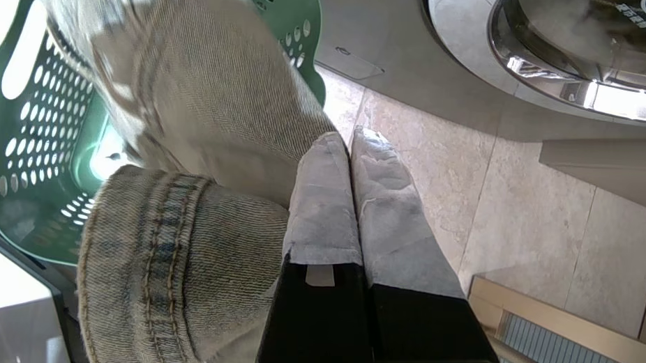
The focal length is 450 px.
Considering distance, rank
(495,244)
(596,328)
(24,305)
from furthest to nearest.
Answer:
(495,244) > (596,328) > (24,305)

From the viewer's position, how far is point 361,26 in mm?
611

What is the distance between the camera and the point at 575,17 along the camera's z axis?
1.523 feet

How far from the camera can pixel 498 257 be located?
3.439 ft

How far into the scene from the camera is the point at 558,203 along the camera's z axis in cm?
111.2

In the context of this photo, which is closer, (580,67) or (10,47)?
(10,47)

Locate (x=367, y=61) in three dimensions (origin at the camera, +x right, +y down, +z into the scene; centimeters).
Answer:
(7.3, -19.7, 73.1)

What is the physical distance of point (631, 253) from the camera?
1.208 m

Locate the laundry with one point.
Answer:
[198, 119]

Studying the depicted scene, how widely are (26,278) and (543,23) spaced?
63.6 cm

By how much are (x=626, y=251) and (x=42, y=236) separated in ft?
4.333

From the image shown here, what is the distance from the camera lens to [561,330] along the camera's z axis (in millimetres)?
787

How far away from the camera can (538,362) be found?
76.1cm

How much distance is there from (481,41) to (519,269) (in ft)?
2.342

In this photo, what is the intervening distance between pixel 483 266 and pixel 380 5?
0.702m

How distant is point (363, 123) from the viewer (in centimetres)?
90.7

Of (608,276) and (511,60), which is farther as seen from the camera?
(608,276)

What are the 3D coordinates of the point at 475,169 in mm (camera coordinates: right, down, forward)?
(340, -29, 1016)
